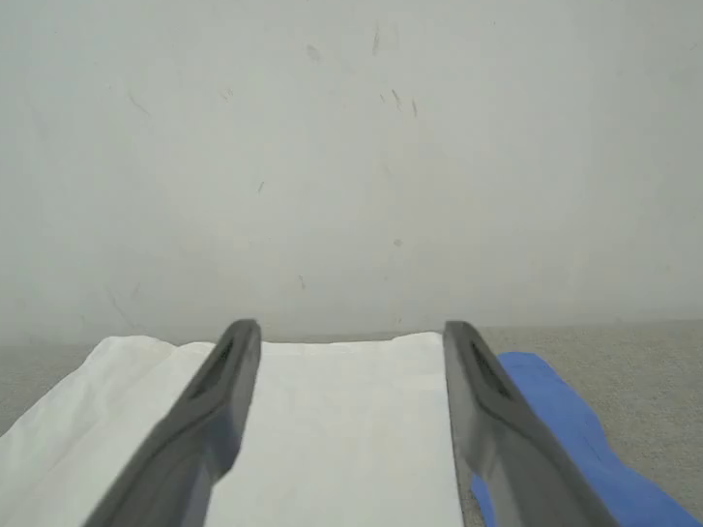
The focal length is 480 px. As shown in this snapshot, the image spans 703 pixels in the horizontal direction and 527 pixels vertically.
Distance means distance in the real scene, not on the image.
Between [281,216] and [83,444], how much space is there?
30.9cm

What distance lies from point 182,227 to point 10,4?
11.04 inches

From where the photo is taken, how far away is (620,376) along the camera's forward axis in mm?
361

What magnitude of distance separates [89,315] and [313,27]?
486mm

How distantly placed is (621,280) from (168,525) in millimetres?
602

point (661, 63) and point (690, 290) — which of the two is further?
point (690, 290)

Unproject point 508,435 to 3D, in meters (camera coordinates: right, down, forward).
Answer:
(0.025, 0.028, 0.076)

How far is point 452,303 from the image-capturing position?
1.943ft

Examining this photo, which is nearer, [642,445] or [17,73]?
[642,445]

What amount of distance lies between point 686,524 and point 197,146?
51.9cm

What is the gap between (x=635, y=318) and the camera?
57.5 centimetres

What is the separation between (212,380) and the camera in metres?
0.089

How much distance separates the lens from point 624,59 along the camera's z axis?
0.451 m

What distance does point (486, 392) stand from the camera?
85 mm

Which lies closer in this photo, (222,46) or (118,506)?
(118,506)

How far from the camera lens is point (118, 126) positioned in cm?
52.5

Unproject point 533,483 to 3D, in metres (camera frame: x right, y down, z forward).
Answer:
(0.026, 0.032, 0.067)

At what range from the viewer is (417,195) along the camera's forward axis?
20.96 inches

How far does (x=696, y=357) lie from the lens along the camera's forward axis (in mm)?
377

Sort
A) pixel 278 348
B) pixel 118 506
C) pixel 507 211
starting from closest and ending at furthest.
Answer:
1. pixel 118 506
2. pixel 278 348
3. pixel 507 211

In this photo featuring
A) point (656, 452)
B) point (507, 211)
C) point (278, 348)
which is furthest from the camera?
point (507, 211)

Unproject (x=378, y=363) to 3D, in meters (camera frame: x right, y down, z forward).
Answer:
(0.023, 0.085, 0.406)

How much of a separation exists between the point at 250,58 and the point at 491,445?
48.3 cm
